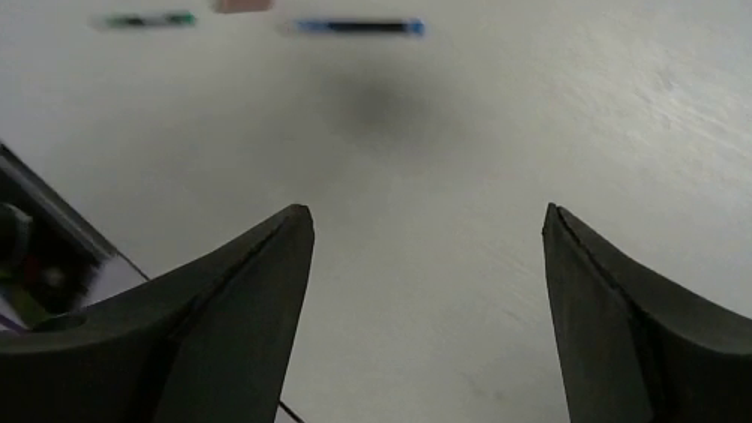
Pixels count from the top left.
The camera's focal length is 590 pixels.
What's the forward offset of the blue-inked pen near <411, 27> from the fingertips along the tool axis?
10.8 in
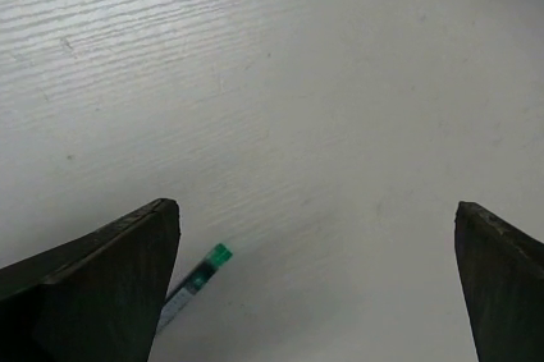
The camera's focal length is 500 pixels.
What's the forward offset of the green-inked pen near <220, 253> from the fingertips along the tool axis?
1.8 in
